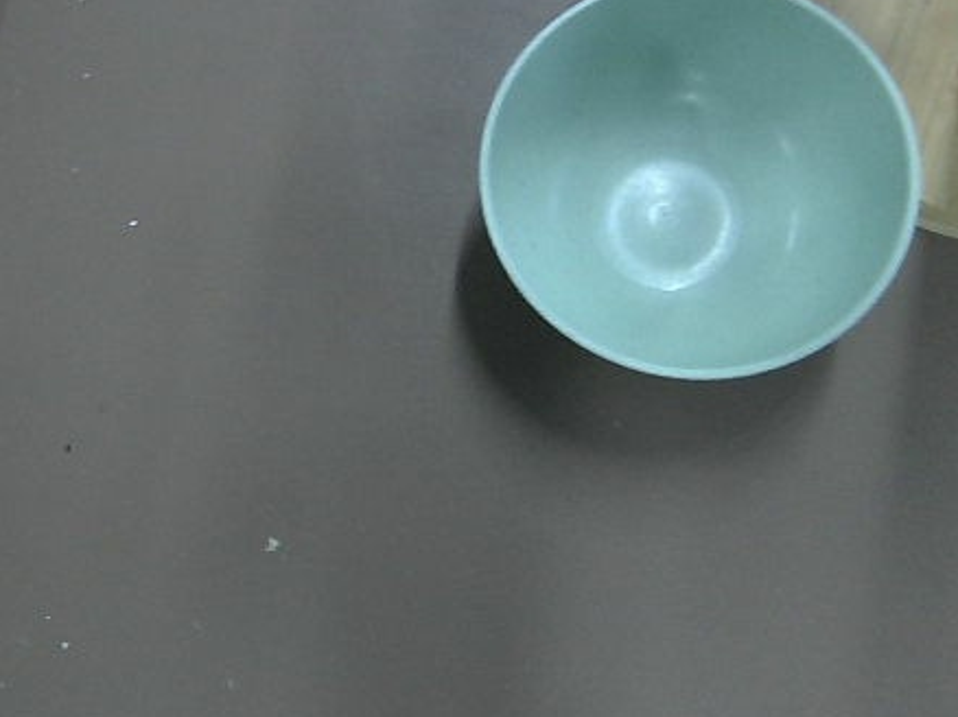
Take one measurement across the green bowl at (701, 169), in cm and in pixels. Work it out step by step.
True span ≈ 13.4 cm
Edge pixels: (482, 174), (919, 174)
Span in pixels = 919 − 482 = 437 px
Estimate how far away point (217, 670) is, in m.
0.374
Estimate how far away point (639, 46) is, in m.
0.351
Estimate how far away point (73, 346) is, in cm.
40.3
